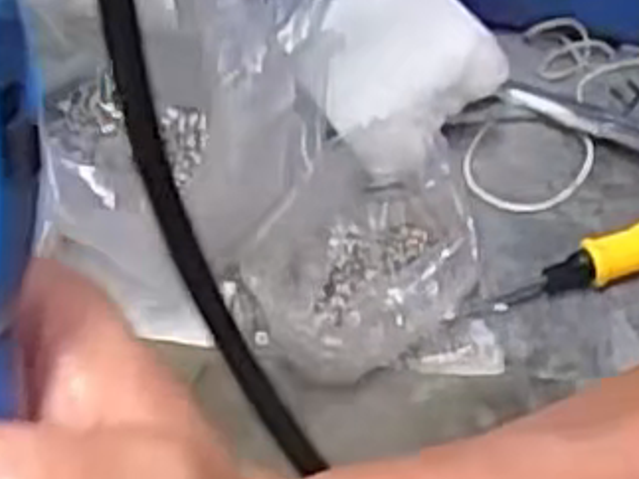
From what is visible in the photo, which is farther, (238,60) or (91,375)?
(238,60)

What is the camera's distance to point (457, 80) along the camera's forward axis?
448mm

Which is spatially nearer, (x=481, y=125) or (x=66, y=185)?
(x=66, y=185)

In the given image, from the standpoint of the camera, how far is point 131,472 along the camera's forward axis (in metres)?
0.189

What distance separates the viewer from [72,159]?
41.0 centimetres

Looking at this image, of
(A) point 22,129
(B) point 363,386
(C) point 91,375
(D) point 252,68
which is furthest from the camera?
(D) point 252,68

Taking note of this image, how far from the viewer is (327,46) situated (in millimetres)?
472

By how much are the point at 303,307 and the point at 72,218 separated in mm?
76

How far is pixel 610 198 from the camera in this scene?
1.496 ft

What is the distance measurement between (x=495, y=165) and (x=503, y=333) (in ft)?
0.245

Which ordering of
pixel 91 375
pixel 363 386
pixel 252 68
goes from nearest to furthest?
1. pixel 91 375
2. pixel 363 386
3. pixel 252 68

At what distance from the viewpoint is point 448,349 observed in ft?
1.350

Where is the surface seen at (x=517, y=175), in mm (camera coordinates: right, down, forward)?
(68, -22, 463)

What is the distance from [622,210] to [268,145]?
0.123m

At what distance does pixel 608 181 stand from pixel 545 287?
0.195 ft

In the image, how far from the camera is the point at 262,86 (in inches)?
17.16

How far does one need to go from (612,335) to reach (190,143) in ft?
0.525

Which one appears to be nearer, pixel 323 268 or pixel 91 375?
pixel 91 375

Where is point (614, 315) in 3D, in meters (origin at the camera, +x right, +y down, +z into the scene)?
(0.093, 0.024, 0.419)

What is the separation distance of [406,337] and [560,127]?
115 millimetres

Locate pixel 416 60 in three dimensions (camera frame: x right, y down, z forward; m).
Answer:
(0.033, -0.060, 0.457)

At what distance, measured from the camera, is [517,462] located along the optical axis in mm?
257

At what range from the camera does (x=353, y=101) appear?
0.456m
